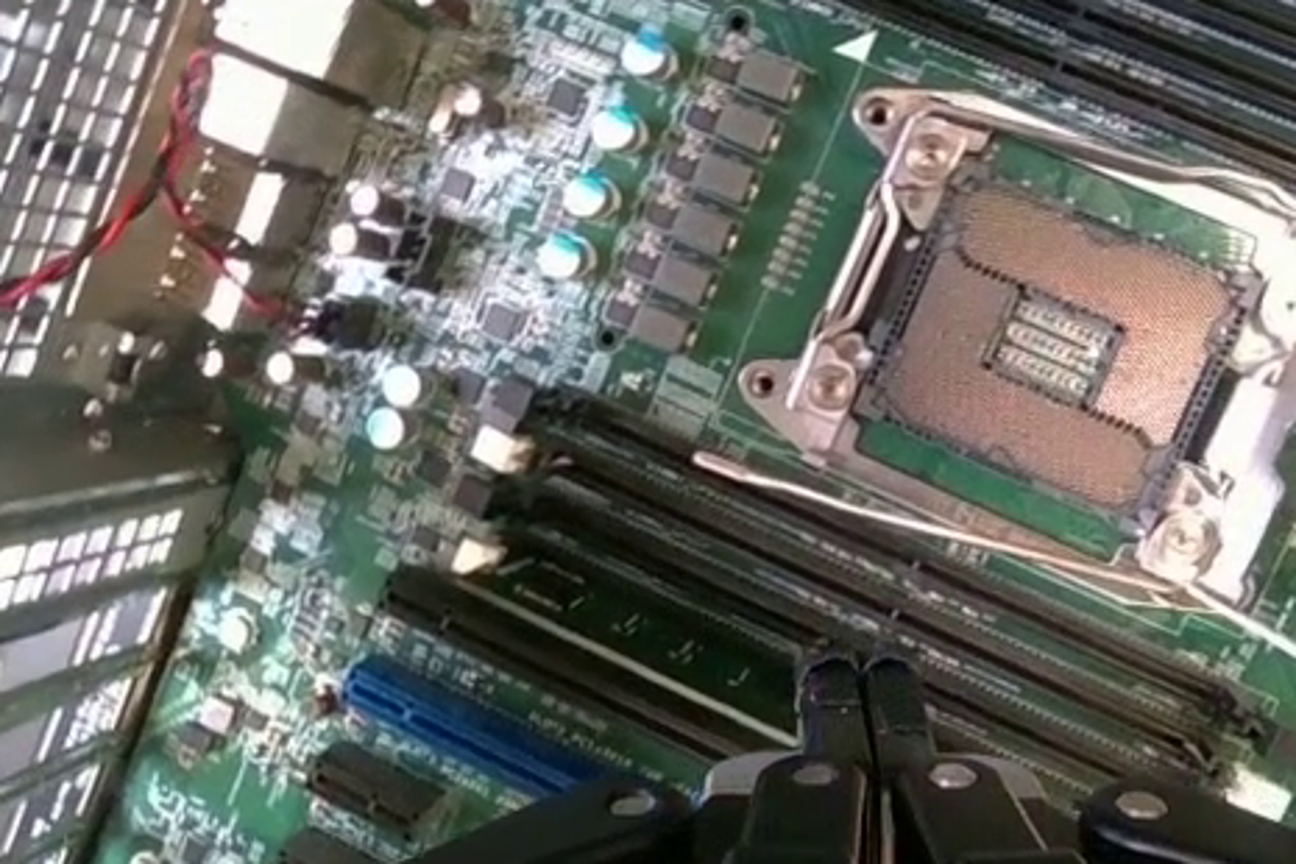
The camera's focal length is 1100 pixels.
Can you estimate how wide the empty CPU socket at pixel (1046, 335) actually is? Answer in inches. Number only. 2.3
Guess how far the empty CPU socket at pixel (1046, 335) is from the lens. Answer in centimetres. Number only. 20.3
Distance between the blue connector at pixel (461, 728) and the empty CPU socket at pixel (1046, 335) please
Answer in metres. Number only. 0.135
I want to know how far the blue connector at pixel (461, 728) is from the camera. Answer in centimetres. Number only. 21.3
